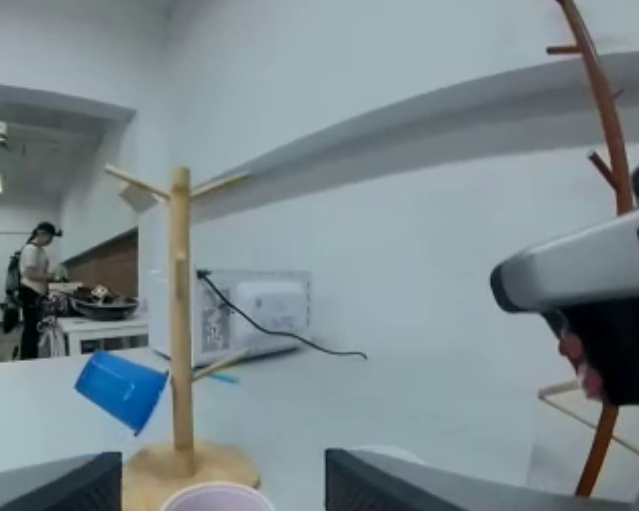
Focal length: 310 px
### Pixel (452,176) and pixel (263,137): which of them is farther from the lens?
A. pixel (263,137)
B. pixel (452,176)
A. pixel (263,137)

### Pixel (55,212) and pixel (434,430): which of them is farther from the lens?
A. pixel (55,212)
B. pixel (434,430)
A. pixel (55,212)

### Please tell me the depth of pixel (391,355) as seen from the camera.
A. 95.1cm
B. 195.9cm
A. 95.1cm

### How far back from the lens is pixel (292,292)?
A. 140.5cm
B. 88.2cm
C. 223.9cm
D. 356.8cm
B. 88.2cm

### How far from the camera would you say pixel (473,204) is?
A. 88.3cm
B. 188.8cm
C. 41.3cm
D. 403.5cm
A. 88.3cm

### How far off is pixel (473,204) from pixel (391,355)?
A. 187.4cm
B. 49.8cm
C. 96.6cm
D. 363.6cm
B. 49.8cm

